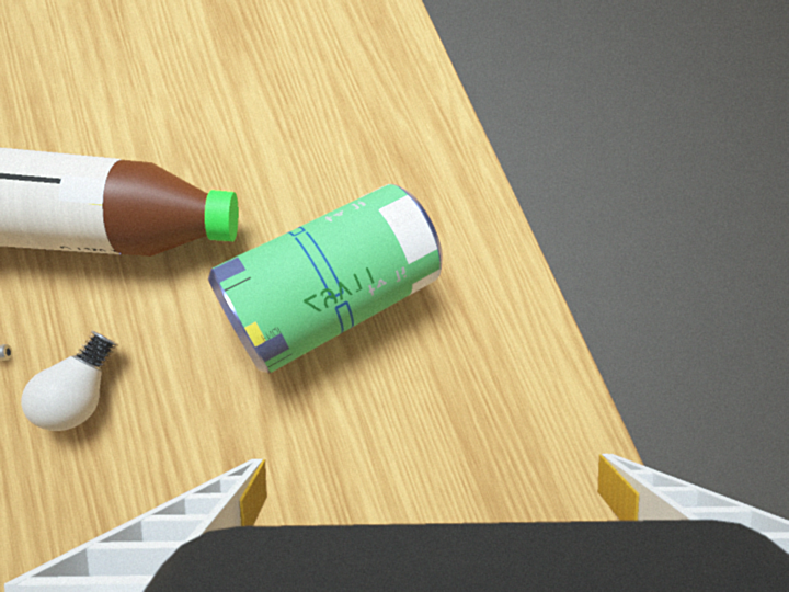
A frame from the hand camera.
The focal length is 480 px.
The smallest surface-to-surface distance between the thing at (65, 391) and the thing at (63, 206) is 5 cm.
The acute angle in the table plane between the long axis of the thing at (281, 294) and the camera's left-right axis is 32°.
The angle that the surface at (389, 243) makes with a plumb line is 74°.
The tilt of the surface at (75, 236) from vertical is 25°.
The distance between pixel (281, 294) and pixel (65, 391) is 12 cm.
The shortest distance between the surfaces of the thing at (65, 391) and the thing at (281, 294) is 6 cm.
